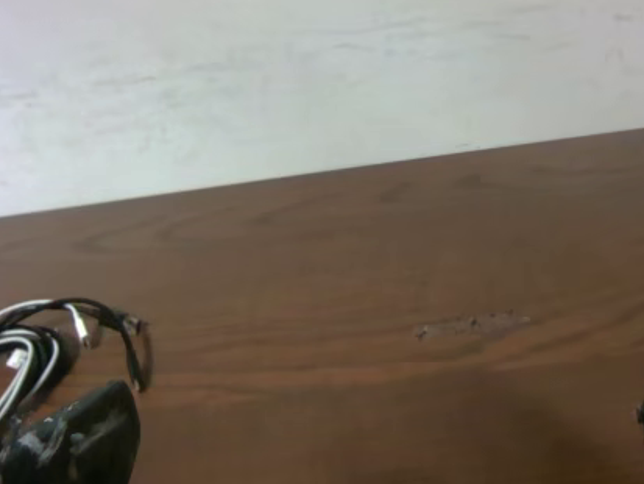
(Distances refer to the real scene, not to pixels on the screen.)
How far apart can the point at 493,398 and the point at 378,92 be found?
1.266 ft

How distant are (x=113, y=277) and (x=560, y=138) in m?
0.513

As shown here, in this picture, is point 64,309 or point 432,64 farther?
point 432,64

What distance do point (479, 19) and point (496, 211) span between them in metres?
0.214

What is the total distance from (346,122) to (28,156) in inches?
15.20

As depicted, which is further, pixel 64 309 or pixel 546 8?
pixel 546 8

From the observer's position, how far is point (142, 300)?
45.4cm

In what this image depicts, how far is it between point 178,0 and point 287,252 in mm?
290

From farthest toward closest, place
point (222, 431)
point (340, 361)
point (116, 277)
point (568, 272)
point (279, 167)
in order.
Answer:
point (279, 167) → point (116, 277) → point (568, 272) → point (340, 361) → point (222, 431)

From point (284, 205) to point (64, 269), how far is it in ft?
0.739

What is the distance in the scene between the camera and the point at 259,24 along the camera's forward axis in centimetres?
54.4

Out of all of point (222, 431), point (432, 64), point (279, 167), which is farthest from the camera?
point (279, 167)

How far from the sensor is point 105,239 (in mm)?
566

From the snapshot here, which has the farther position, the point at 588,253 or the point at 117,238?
the point at 117,238

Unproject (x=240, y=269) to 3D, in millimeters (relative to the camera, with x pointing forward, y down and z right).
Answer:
(467, 24, -71)

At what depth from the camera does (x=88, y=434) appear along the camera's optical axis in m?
0.084

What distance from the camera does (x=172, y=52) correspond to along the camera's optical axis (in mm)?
567

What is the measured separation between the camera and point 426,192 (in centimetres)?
52.7

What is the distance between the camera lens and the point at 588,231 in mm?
415

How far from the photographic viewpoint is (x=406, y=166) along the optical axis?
59.4 cm

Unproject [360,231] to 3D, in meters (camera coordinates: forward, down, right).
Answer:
(0.485, -0.010, 0.039)

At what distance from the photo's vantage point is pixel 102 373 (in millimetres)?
382

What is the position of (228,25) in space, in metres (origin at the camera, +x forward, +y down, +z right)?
(0.547, -0.229, -0.097)
